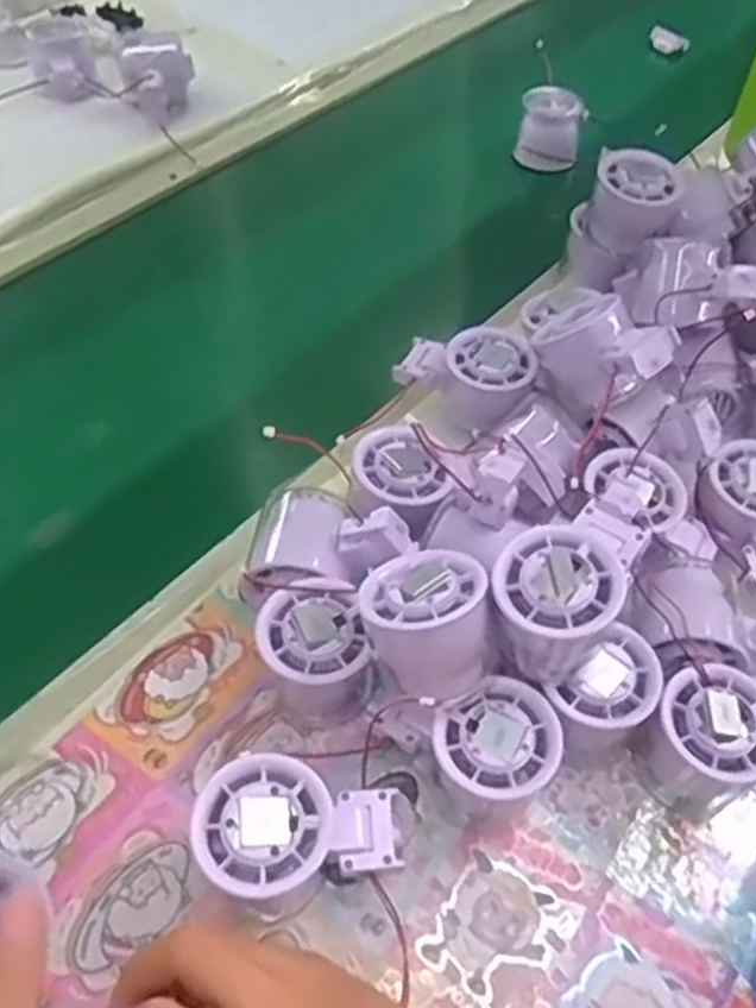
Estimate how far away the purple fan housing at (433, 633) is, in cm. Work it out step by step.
Edges: (424, 550), (424, 696)
Physical size: about 6.9 cm
Size in the image = 696 - 550 = 146 px
Focal length: about 890 px
Depth = focal length * physical size / size in the image = 890 * 6.9 / 146 = 42.1 cm
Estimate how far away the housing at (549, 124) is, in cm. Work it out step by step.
Edges: (556, 85), (541, 172)
Physical size: about 8.3 cm
Size in the image = sqrt((556 - 541)^2 + (172 - 85)^2) = 88 px
Depth = focal length * physical size / size in the image = 890 * 8.3 / 88 = 83.9 cm
